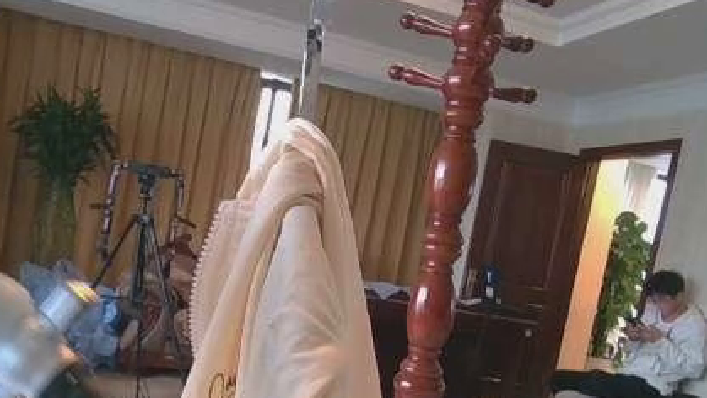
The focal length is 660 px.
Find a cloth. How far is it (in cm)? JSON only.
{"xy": [674, 360], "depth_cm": 397.6}
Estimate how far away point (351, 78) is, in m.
4.959
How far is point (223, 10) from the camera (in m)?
4.482
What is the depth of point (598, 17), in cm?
373.7
